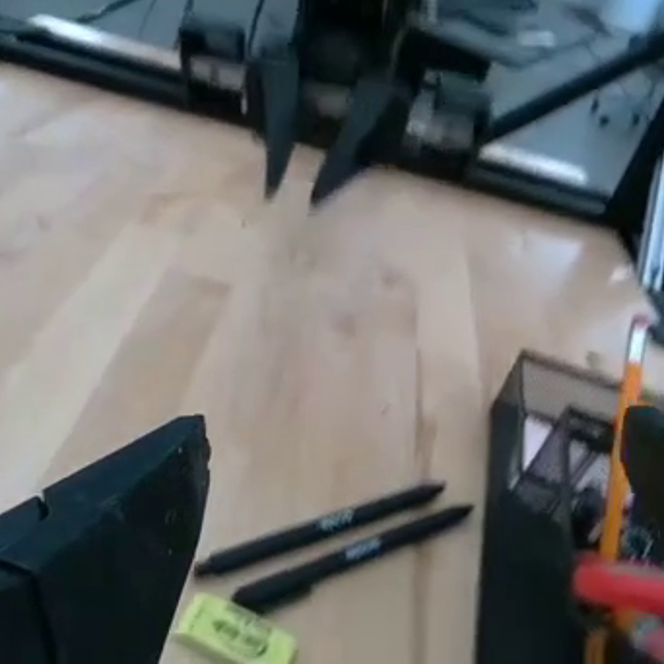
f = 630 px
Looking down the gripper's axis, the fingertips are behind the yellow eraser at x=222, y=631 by 11 cm.
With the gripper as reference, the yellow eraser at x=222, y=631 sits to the left.
